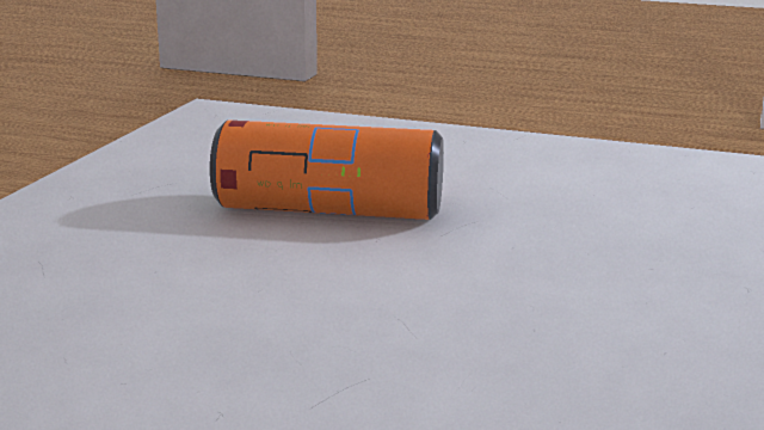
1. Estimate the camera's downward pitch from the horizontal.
21°
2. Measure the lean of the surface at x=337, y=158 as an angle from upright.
33°
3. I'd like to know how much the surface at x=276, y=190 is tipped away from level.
76°
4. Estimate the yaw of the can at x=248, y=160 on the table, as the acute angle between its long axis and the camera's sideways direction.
8°
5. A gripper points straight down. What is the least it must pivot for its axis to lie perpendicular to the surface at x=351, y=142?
33°
